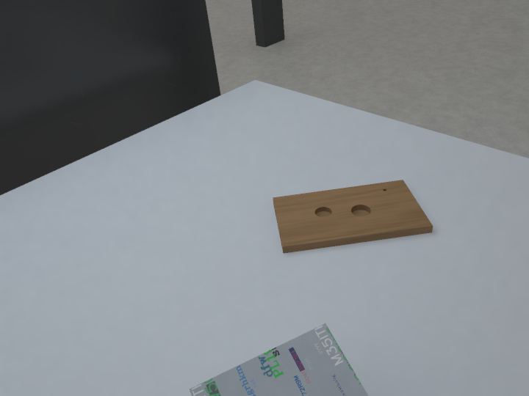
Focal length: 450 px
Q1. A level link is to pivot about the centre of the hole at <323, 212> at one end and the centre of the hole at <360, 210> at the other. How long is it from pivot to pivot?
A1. About 4.0 cm

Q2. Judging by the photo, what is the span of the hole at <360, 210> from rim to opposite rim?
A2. About 2.1 cm

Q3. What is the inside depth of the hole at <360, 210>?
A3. About 0.7 cm

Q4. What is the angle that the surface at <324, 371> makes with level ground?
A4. About 19°

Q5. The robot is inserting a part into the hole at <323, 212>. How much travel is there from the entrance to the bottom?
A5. About 0.6 cm

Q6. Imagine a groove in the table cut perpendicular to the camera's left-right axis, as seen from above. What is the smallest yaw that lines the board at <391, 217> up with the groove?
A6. About 88°

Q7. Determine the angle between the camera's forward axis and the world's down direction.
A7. About 54°

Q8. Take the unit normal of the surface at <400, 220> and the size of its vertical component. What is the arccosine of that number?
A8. About 0°

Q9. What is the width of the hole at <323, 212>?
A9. About 1.8 cm

